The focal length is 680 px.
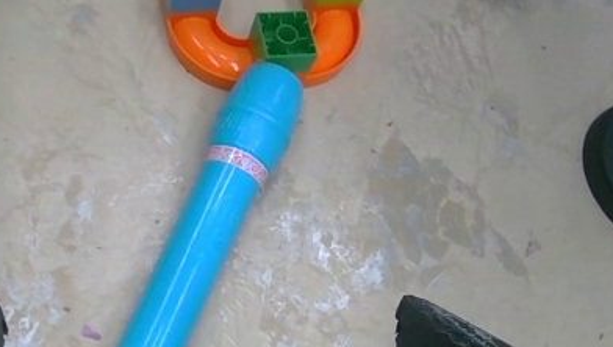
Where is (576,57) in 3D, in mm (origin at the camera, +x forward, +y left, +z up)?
(520, -187, 80)

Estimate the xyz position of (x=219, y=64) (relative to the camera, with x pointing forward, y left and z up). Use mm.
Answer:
(421, 55, 66)

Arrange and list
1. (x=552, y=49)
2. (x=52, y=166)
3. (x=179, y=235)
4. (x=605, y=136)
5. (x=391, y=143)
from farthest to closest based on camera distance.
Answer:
(x=552, y=49) → (x=605, y=136) → (x=391, y=143) → (x=52, y=166) → (x=179, y=235)

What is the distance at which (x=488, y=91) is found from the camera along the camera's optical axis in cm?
48.5

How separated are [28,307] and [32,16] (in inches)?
7.32

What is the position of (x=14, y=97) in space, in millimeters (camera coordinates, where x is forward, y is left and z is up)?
(387, 173, 46)

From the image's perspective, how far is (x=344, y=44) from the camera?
0.453 m

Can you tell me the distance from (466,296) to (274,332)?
0.121 metres

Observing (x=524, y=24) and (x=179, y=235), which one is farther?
(x=524, y=24)

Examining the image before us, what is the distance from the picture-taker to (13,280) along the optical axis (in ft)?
1.126

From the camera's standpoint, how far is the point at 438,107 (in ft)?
1.537

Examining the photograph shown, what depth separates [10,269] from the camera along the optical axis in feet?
1.133

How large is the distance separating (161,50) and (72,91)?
6.3 centimetres

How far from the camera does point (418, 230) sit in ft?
1.396

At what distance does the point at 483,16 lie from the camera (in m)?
0.512

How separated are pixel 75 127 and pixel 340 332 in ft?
0.637

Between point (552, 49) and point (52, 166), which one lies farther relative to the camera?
point (552, 49)

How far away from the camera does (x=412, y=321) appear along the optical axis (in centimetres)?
14.2

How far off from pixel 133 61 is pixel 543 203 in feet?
0.903

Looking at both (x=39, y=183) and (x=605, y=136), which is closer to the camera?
(x=39, y=183)

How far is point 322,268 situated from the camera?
15.63 inches

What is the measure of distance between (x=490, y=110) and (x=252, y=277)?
204 millimetres

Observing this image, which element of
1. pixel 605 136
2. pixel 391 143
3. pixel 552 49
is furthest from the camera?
pixel 552 49
